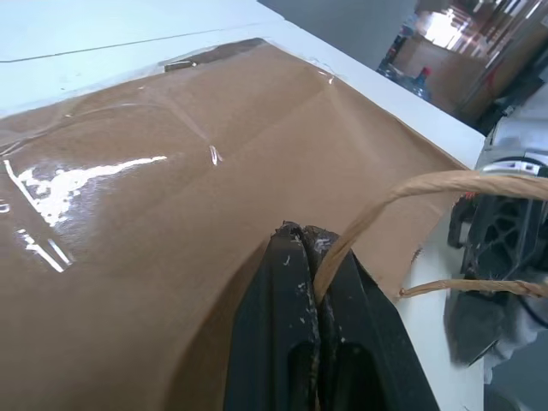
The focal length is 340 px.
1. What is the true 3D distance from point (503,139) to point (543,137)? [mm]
23 mm
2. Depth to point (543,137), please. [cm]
22.1 cm
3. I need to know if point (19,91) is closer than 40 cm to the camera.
yep
